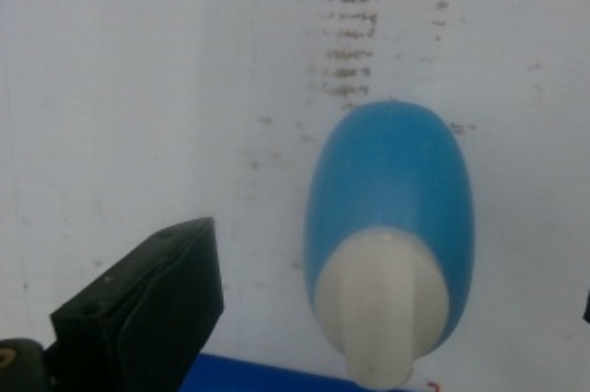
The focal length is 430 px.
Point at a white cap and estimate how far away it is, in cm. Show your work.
Location: (383, 312)
Edges: (345, 240), (417, 357)
Span in the image = sqrt((417 - 345)^2 + (357 - 240)^2) = 137 px
Real span: about 3.2 cm
Depth = focal length * real span / span in the image = 430 * 3.2 / 137 = 10.0 cm
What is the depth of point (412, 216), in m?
0.112
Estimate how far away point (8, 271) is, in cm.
33.2
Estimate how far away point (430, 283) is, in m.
0.100
